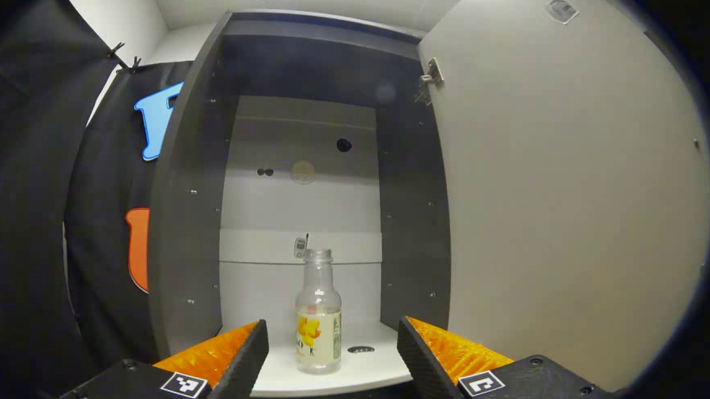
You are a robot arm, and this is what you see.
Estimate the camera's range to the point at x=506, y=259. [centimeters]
22.5 centimeters
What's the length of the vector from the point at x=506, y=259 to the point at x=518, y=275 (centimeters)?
2.4 centimeters
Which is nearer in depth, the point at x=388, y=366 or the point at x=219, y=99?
The point at x=388, y=366
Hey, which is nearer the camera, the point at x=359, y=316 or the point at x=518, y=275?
The point at x=518, y=275
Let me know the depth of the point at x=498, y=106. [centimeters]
23.9 centimeters
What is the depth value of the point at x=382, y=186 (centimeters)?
54.6 centimeters
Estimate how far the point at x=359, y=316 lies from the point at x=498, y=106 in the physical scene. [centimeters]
49.2 centimeters
